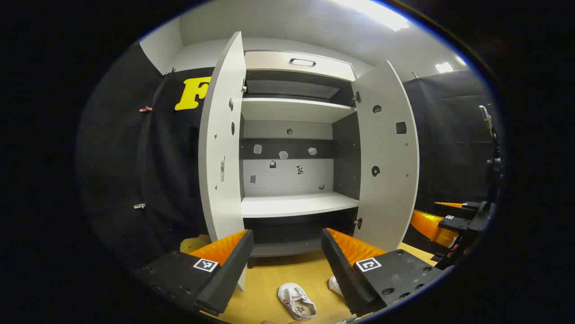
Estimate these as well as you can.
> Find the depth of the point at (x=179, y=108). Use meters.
0.68 m.
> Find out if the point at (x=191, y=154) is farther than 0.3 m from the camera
Yes.
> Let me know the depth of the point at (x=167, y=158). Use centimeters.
66 cm.
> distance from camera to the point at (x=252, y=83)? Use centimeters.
58 cm.
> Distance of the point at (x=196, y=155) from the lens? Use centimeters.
73 cm.
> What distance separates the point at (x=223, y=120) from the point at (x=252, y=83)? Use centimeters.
46 cm.
